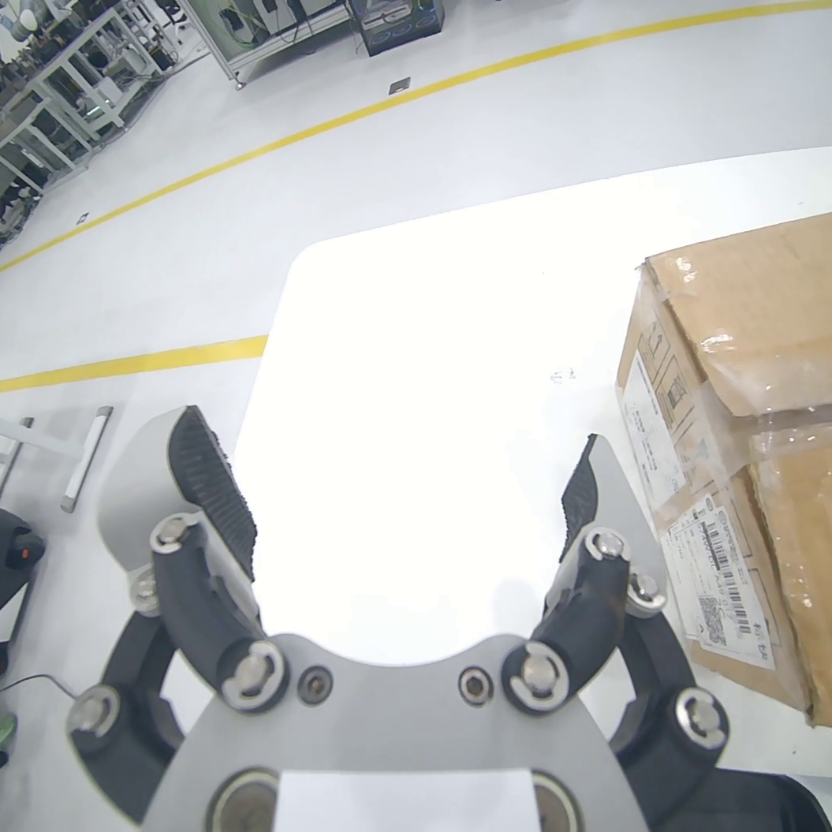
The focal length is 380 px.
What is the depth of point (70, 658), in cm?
121.4
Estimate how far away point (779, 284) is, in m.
0.192
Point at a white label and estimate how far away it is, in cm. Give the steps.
Pixel: (716, 597)
Edge pixels: (685, 512), (737, 659)
Span in the image = √((737 − 685)² + (659 − 512)²) = 156 px
True span ≈ 8.5 cm
Depth = focal length × true span / span in the image = 380 × 8.5 / 156 = 20.7 cm
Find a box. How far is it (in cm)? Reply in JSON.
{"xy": [769, 374], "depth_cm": 17.7}
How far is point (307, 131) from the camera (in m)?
2.029
